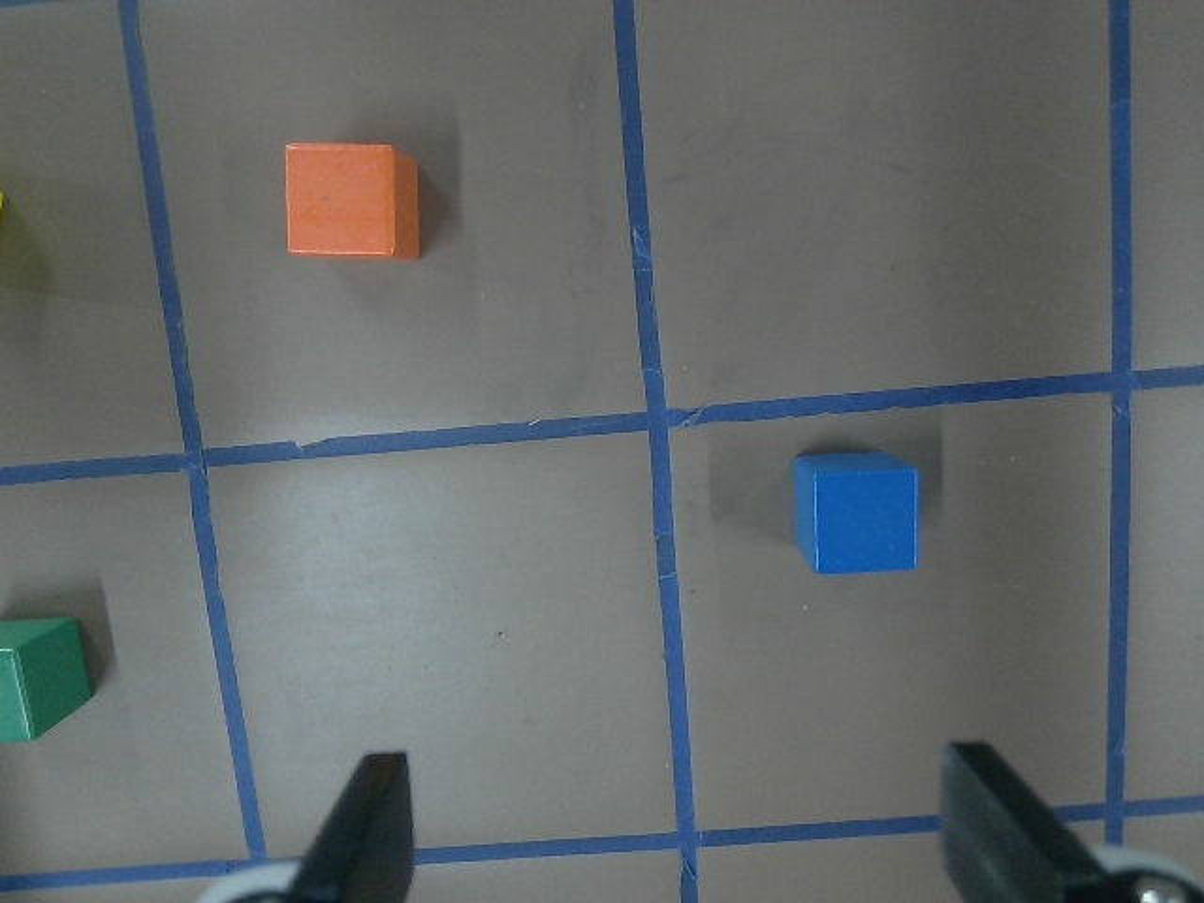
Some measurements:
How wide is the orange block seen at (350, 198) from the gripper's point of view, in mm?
64 millimetres.

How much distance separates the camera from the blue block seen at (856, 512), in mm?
409 millimetres.

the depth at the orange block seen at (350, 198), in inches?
15.5 inches.

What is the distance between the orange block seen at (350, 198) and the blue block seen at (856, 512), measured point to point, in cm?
27.2 centimetres.

